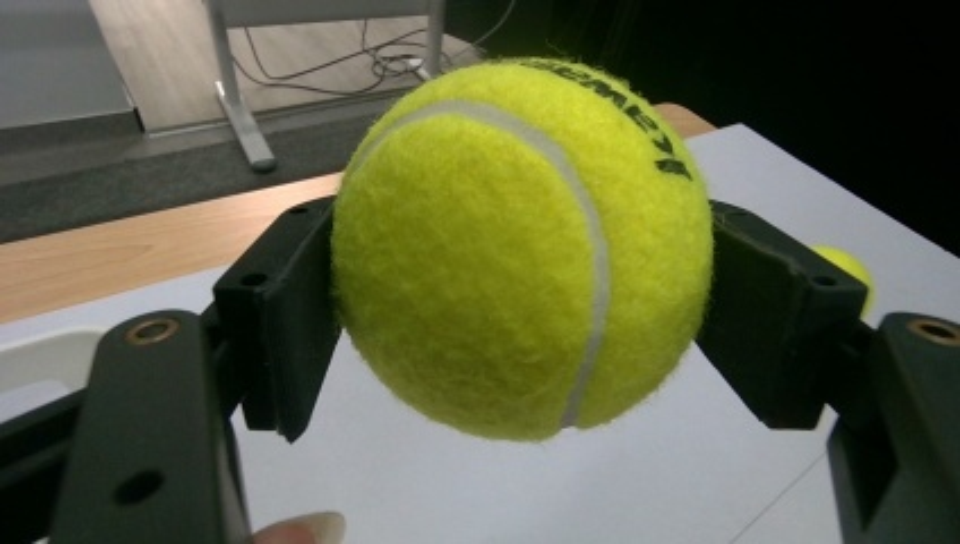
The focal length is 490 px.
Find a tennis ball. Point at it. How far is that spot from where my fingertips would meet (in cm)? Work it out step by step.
Where the fingertips would meet: at (501, 250), depth ≈ 10.8 cm
Tennis ball: at (524, 234), depth ≈ 7.2 cm
Ahead = object depth - fingertip depth = 7.2 - 10.8 = -3.6 cm
Right of the fingertips ≈ 0.2 cm
Down from the fingertips ≈ -0.1 cm
Total distance = √(ahead² + right² + down²) = √((-3.6)² + 0.2² + (-0.1)²) = 3.6 cm
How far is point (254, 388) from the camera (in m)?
0.080
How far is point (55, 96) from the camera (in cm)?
139.3
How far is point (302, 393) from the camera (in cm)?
8.4
